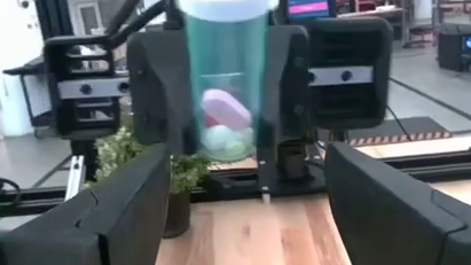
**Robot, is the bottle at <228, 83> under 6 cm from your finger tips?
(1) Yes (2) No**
(1) Yes

